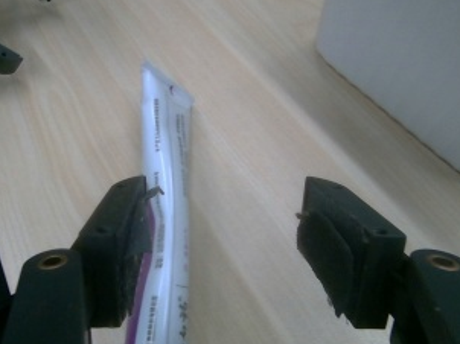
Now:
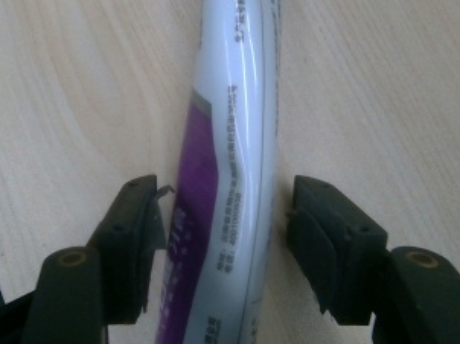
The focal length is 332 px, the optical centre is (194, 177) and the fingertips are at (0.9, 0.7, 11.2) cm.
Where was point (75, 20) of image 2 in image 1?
[76, 155]
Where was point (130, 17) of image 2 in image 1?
[108, 150]
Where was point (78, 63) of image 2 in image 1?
[78, 178]
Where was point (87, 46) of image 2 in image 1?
[83, 168]
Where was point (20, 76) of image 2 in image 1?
[43, 190]
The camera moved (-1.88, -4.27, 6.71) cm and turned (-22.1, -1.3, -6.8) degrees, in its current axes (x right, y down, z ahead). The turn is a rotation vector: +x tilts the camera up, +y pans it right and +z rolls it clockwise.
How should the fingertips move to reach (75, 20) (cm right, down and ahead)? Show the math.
Same point in image 1: (76, 155)
Lens distortion: small
Corrected for the turn = (76, 155) rotated by (22.1, 1.3, 6.8) degrees = (83, 1)
Parallax in y = 1 - 20 = -19 px
Pixels from centre = 1 - 177 = -176 px
Depth = (focal length * move down - pixels from centre * move ahead) / parallax = (332 * (-4.27) - (-176) * 6.71) / (-19) = (-1417.64 - (-1180.96)) / (-19) = -236.68 / (-19) = 12.5 cm
Right of the camera = (x - centre x) * depth / focal length = (75 - 194) * 12.5 / 332 = -4.5 cm
Down from the camera = (y - centre y) * depth / focal length = (20 - 177) * 12.5 / 332 = -5.9 cm
Offset = (right, down, depth) - fingertips = (-4.5, -5.9, 12.5) - (0.9, 0.7, 11.2) = (-5.4, -6.6, 1.3) cm
Between the fingers? no
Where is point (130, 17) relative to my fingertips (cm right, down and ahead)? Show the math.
Same point in image 1: (108, 150)
Lens distortion: small
Corrected for the turn = (108, 150) rotated by (22.1, 1.3, 6.8) degrees = (119, -1)
Parallax in y = -1 - 17 = -18 px
Pixels from centre = -1 - 177 = -178 px
Depth = (focal length * move down - pixels from centre * move ahead) / parallax = (332 * (-4.27) - (-178) * 6.71) / (-18) = (-1417.64 - (-1194.38)) / (-18) = -223.26 / (-18) = 12.4 cm
Right of the camera = (x - centre x) * depth / focal length = (130 - 194) * 12.4 / 332 = -2.4 cm
Down from the camera = (y - centre y) * depth / focal length = (17 - 177) * 12.4 / 332 = -6.0 cm
Offset = (right, down, depth) - fingertips = (-2.4, -6.0, 12.4) - (0.9, 0.7, 11.2) = (-3.3, -6.7, 1.2) cm
Between the fingers? no
